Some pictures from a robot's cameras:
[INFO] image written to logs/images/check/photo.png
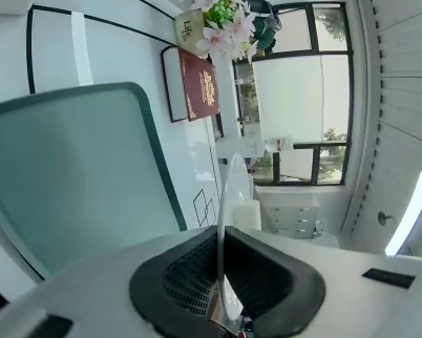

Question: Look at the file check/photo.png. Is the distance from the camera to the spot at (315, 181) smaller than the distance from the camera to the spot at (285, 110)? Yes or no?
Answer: No

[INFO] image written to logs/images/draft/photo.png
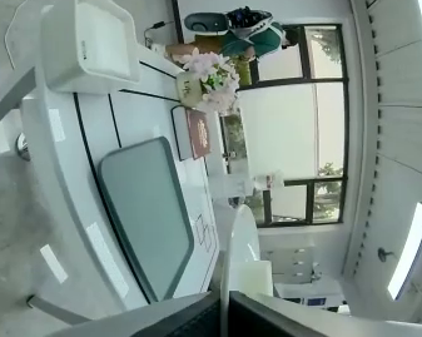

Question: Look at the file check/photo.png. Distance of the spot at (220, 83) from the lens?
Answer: 2.53 meters.

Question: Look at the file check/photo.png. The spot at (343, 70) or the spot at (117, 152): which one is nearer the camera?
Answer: The spot at (117, 152) is closer to the camera.

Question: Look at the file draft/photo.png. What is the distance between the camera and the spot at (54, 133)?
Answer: It's roughly 0.21 meters from the lens.

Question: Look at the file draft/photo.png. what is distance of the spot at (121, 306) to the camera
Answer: The spot at (121, 306) sits about 0.26 meters away.

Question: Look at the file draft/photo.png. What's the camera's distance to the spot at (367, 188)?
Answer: About 2.62 meters from the camera.

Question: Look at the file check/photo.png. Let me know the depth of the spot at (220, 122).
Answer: The spot at (220, 122) sits about 2.88 meters away.

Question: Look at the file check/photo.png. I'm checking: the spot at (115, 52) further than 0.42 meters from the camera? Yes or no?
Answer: No

